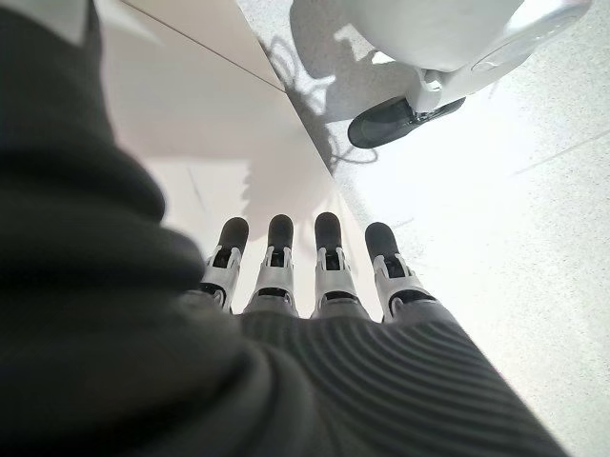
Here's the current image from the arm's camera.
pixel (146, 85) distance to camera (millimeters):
164
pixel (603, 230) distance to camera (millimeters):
424
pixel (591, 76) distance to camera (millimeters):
387
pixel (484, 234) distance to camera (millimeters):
477
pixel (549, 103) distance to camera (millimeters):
412
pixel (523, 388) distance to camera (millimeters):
502
